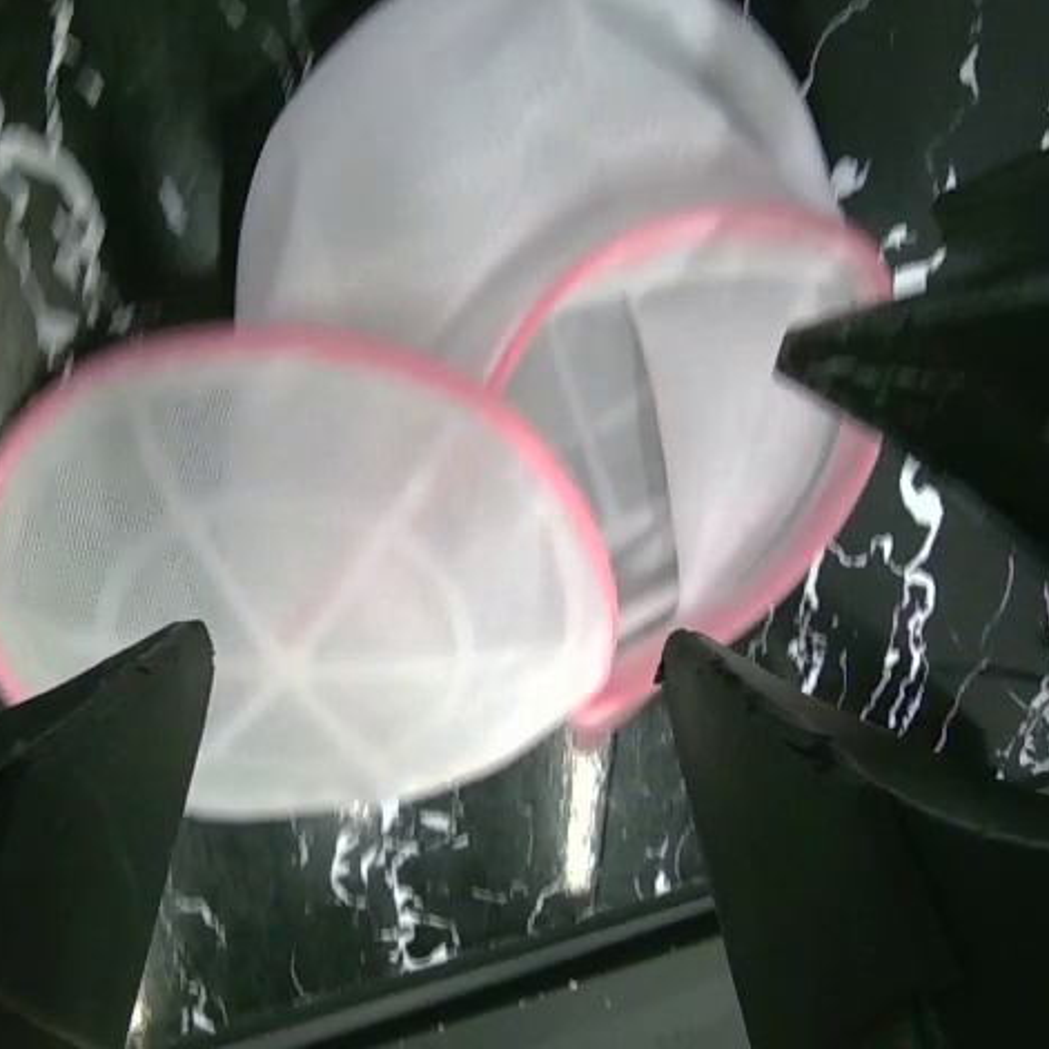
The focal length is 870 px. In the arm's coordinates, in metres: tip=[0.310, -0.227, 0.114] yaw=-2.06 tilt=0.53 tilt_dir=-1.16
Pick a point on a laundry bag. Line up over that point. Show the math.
Laundry bag: at (553, 185)
Spot straight below the gripper: (357, 502)
Offset right in the image ≈ 0.047 m
Offset up in the image ≈ 0.067 m
Image right, in the arm's axes = (cos(yaw), sin(yaw)) = (cos(-2.06), sin(-2.06)) = (-0.470, -0.883)
Image up, in the arm's axes = (-sin(yaw), cos(yaw)) = (0.883, -0.470)
Move = offset right * image right + offset up * image up = 0.047 * (-0.470, -0.883) + 0.067 * (0.883, -0.470) = (0.037, -0.073) m
New position = tip + move = (0.310, -0.227) + (0.037, -0.073) = (0.347, -0.300) m
Length of the move = sqrt(0.037^2 + (-0.073)^2) = 0.082 m
Lined up before moving (within 0.02 m)? 0.082 >= 0.02, so no
